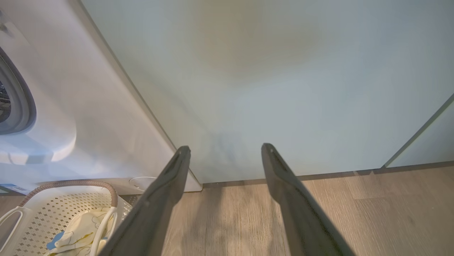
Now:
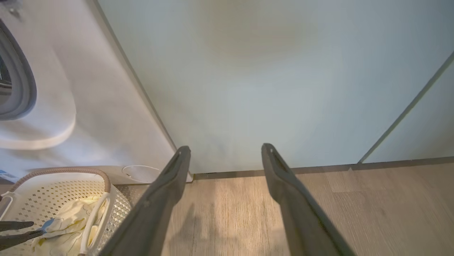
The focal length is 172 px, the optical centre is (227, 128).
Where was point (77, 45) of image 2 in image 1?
[67, 56]
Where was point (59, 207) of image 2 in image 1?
[69, 219]
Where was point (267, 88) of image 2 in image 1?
[278, 91]
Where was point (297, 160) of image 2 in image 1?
[312, 165]
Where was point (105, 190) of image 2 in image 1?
[112, 203]
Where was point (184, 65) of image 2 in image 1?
[184, 71]
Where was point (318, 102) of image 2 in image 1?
[338, 104]
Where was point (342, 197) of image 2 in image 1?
[364, 204]
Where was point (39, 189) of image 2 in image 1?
[48, 202]
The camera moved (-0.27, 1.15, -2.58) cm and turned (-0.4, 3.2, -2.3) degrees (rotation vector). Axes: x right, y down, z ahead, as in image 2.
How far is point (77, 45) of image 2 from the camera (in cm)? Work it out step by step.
In image 1: (67, 56)
Lens distortion: too large to triangulate
Estimated depth ≈ 18.5 cm
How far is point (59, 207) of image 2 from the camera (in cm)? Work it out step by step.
In image 1: (69, 219)
Lens distortion: too large to triangulate
Estimated depth ≈ 48.6 cm
